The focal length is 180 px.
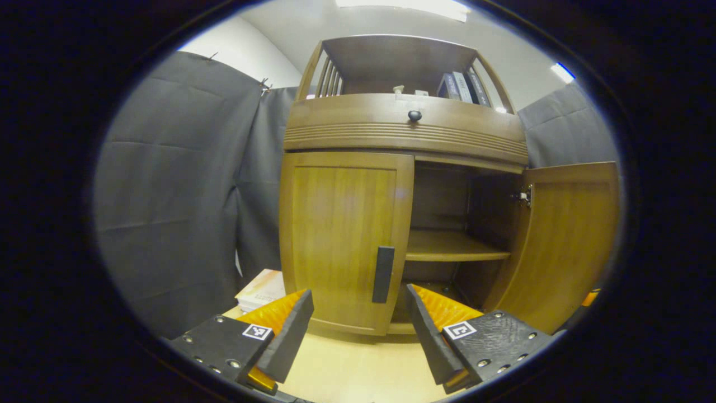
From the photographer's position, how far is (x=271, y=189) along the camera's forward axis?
941mm

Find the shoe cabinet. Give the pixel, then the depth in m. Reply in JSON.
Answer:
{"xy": [392, 129], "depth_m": 0.327}

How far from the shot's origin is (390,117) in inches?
12.83

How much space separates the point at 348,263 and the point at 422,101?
0.431 metres

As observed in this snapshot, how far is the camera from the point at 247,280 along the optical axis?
0.925 metres

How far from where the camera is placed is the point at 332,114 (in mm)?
353

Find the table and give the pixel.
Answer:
(358, 363)

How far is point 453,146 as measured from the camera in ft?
0.990

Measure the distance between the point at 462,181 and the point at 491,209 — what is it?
8.89 inches

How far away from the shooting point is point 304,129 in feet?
1.205

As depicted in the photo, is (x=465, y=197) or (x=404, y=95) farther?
(x=465, y=197)

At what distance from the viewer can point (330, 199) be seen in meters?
0.365

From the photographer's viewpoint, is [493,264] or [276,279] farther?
[276,279]

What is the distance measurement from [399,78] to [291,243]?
0.861m

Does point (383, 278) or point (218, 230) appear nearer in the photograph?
point (383, 278)

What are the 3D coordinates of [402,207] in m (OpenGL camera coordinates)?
(0.087, -0.007, -0.330)

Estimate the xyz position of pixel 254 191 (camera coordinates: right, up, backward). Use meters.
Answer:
(-0.596, 0.087, -0.926)

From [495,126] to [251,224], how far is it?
1.178 metres

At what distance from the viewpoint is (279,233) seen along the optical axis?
0.390 meters
